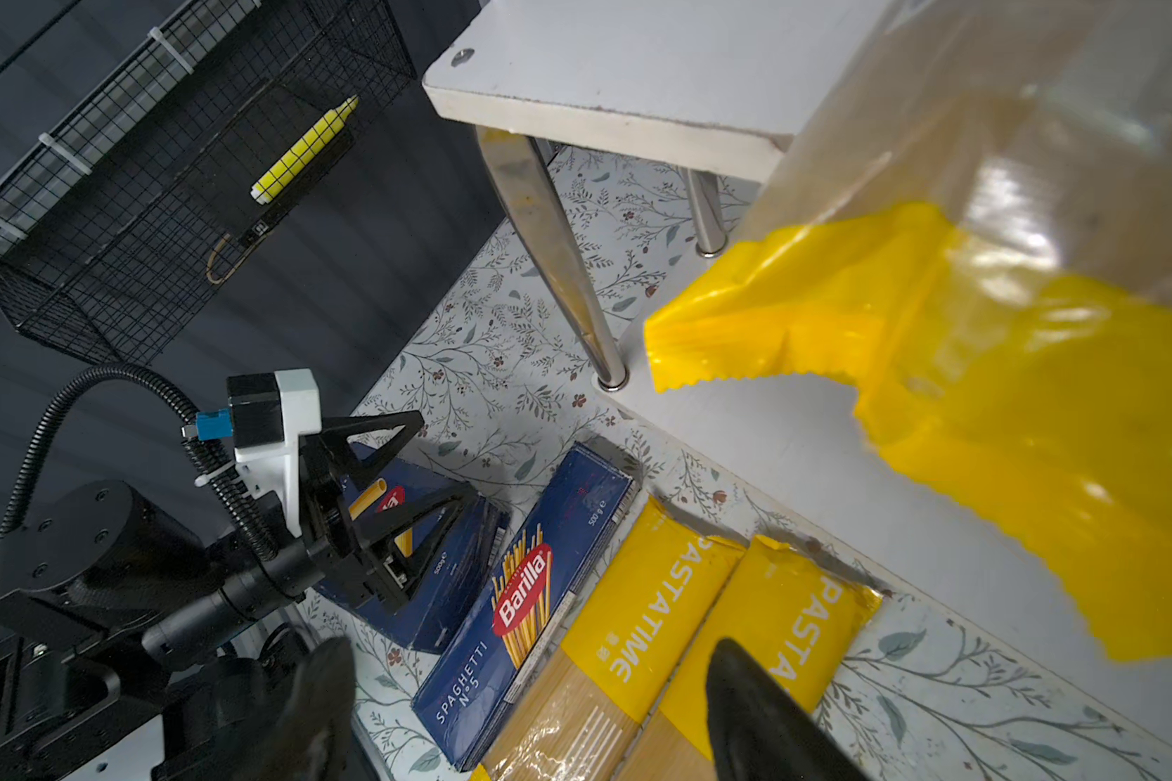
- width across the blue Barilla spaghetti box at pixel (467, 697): 70 millimetres
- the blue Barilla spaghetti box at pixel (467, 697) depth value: 398 millimetres
